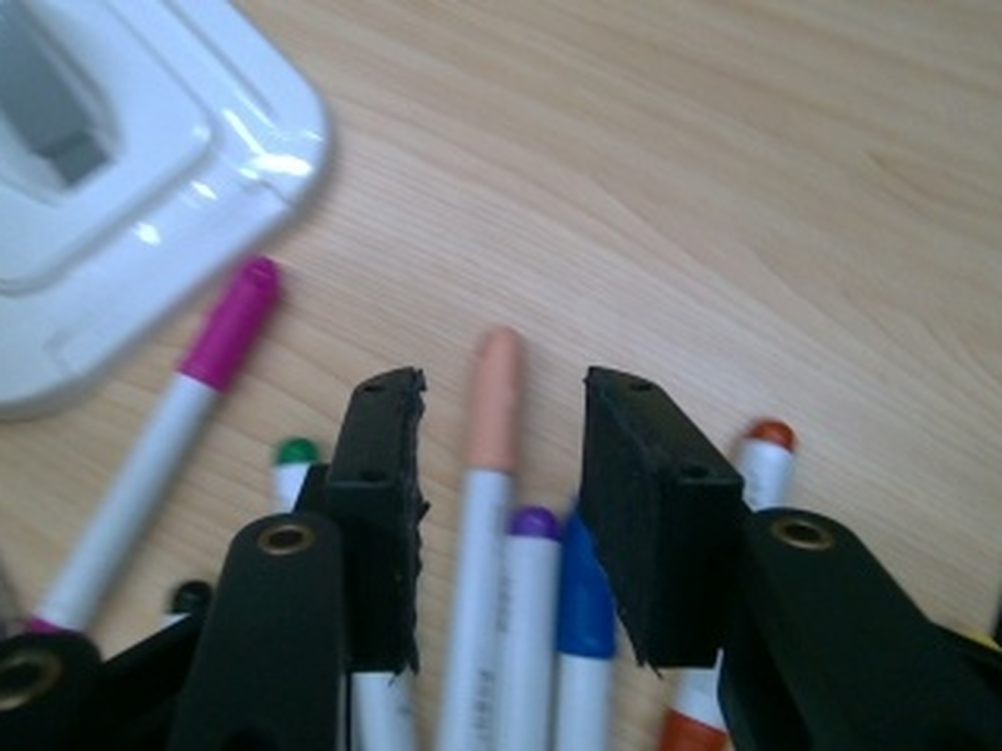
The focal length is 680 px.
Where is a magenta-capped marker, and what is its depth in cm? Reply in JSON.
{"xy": [211, 364], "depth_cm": 21.6}
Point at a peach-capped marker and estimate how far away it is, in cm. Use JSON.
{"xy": [474, 614], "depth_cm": 19.3}
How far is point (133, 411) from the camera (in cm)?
22.8
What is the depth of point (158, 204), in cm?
24.2
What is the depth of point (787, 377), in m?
0.222
